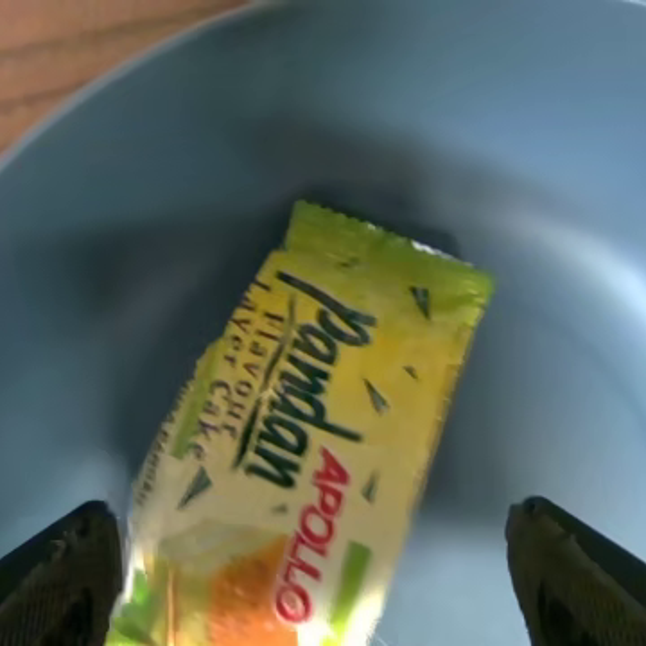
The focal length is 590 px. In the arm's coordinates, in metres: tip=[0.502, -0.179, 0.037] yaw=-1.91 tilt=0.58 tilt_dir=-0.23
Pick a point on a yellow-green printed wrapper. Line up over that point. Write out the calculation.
Yellow-green printed wrapper: at (305, 431)
Spot straight below the gripper: (311, 507)
Error right in the picture ≈ -0.001 m
Error up in the picture ≈ 0.015 m
Picture right, in the arm's axes = (cos(yaw), sin(yaw)) = (cos(-1.91), sin(-1.91)) = (-0.333, -0.943)
Picture up, in the arm's axes = (-sin(yaw), cos(yaw)) = (0.943, -0.333)
Move = error right · picture right + error up · picture up = -0.001 · (-0.333, -0.943) + 0.015 · (0.943, -0.333) = (0.014, -0.004) m
Goal = tip + move = (0.502, -0.179) + (0.014, -0.004) = (0.516, -0.183) m
Distance to move = √(0.014² + (-0.004)²) = 0.015 m
Lined up already (within 0.02 m)? 0.015 < 0.02, so yes
